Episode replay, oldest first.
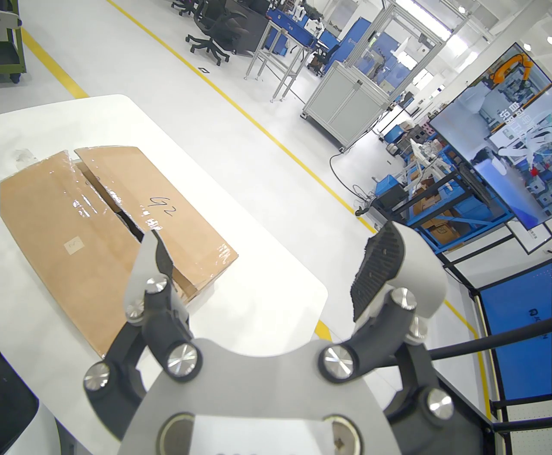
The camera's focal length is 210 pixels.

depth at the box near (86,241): 28 cm
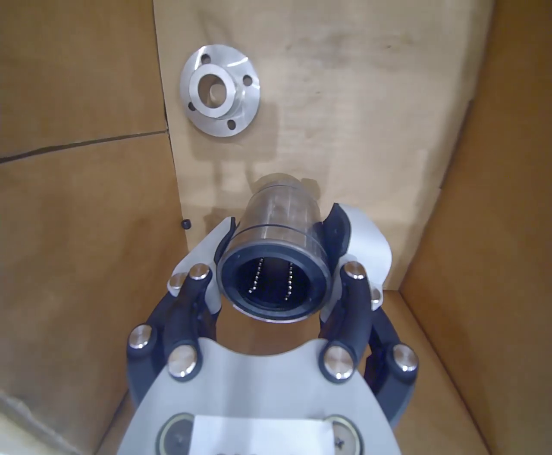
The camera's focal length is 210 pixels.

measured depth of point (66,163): 8 cm
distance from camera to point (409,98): 13 cm
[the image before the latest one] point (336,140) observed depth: 341 cm
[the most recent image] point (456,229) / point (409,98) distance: 10 cm
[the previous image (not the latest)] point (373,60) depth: 271 cm
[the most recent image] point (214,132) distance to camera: 15 cm
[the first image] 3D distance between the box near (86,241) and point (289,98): 394 cm
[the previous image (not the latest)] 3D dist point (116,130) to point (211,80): 240 cm
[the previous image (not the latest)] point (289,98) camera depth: 349 cm
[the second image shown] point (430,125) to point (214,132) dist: 15 cm
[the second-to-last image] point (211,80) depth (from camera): 250 cm
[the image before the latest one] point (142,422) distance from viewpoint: 5 cm
